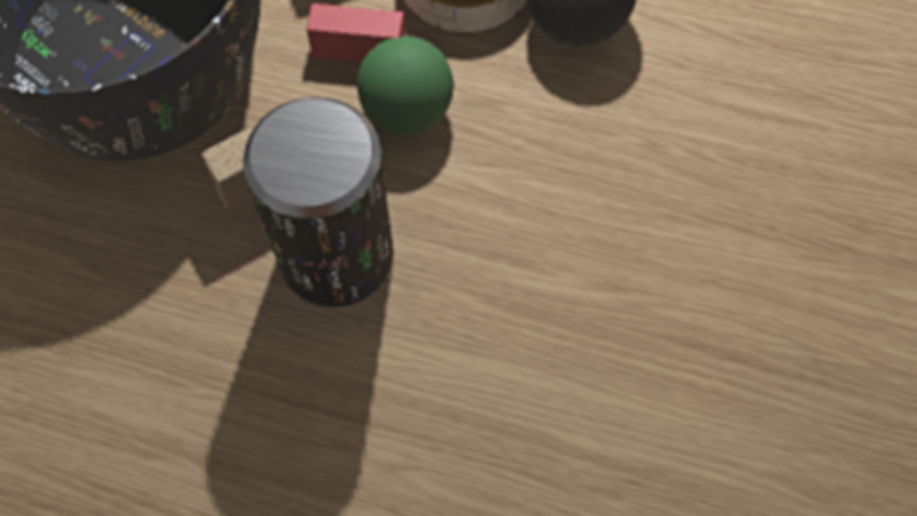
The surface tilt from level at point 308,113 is 0°.
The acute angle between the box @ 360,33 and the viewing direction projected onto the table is 82°.
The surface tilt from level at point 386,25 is 1°.
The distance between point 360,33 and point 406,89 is 64 millimetres.
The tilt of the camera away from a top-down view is 24°.
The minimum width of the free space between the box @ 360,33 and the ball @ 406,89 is 4 millimetres.
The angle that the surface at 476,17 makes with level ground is 90°.
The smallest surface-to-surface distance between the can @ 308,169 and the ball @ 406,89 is 42 millimetres.
